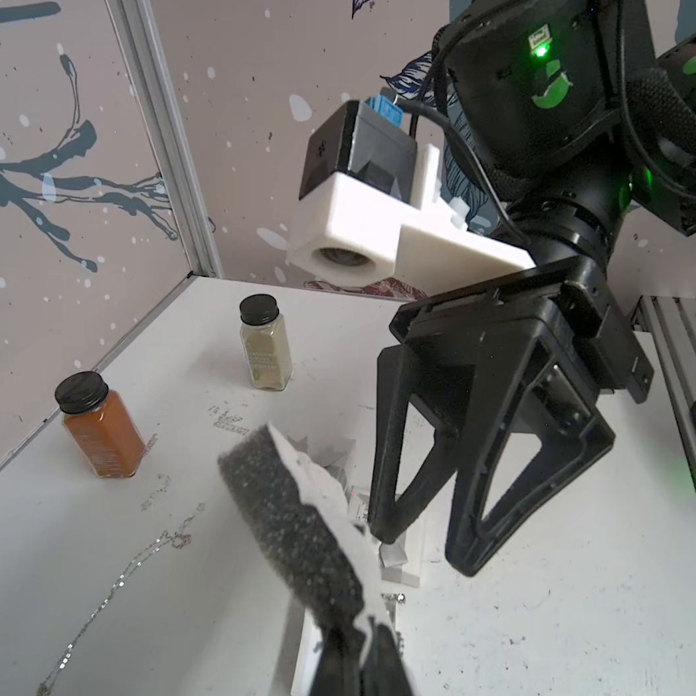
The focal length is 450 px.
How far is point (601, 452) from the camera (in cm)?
16.9
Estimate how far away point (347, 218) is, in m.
0.134
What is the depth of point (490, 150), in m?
0.201
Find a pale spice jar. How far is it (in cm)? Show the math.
Position in the image: (263, 335)
Edges: (256, 294), (274, 390)
Apparent span = √((274 - 256)² + (390 - 294)²) = 98 px
Real span ≈ 11.2 cm
Depth = focal length × real span / apparent span = 450 × 11.2 / 98 = 51.4 cm
